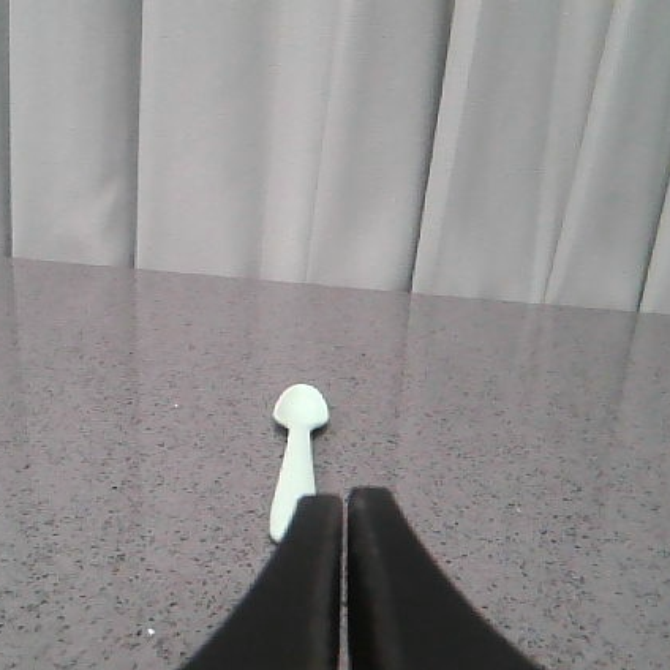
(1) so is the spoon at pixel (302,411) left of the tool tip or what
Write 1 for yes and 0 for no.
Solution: 1
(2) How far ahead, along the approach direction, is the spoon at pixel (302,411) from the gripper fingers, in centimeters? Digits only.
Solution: 31
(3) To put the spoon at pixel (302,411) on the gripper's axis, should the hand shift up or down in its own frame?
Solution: down
